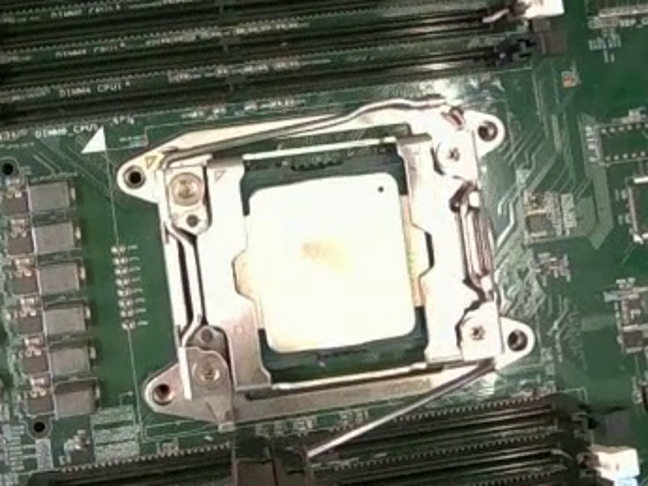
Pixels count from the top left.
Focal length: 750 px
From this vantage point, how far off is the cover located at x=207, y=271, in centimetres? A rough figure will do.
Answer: Approximately 19 cm.
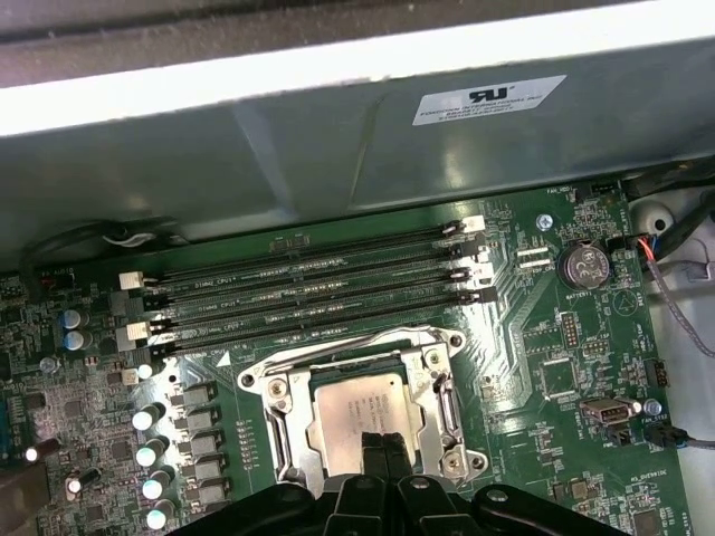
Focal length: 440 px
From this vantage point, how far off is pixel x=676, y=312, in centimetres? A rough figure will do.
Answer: Approximately 19 cm.
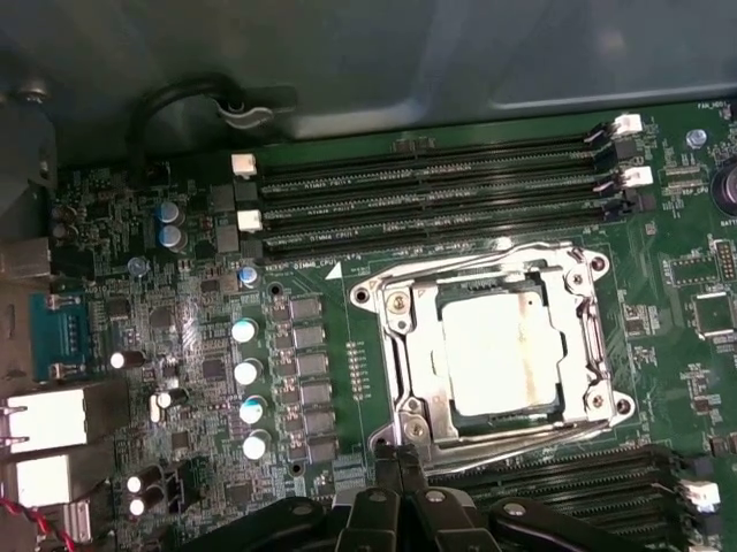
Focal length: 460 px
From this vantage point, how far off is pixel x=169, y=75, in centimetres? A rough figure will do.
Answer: Approximately 13 cm.
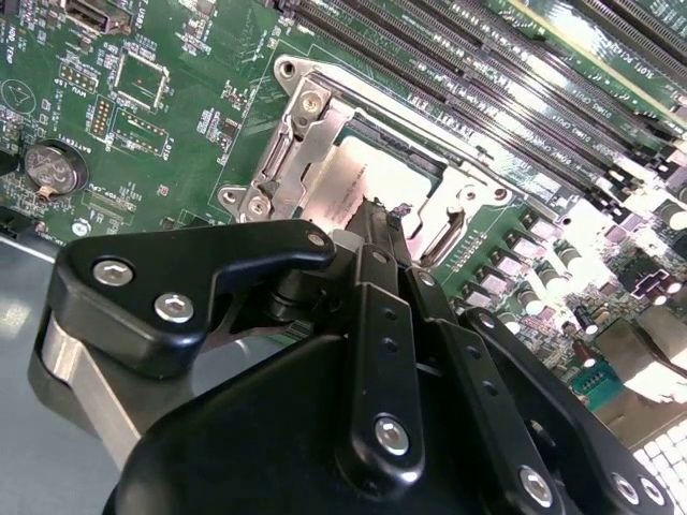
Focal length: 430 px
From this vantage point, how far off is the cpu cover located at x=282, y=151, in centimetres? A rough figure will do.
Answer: Approximately 16 cm.
